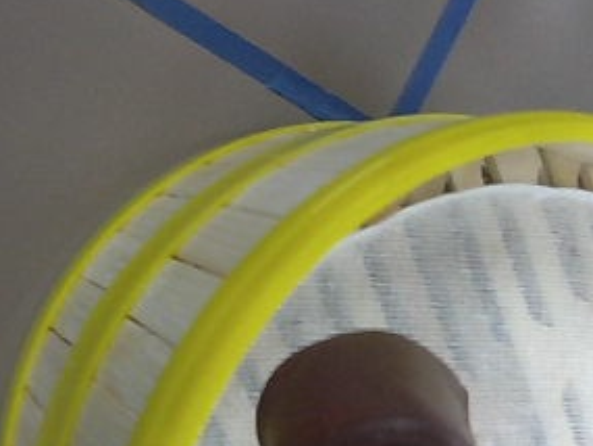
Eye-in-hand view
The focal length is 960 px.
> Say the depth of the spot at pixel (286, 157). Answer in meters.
approximately 0.25 m
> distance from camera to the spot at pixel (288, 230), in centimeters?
approximately 20 cm
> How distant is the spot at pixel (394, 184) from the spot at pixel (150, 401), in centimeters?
approximately 7 cm
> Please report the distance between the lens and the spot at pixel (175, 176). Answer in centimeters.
approximately 30 cm
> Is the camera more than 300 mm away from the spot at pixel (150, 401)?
no
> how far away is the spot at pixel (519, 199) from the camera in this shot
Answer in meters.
approximately 0.26 m
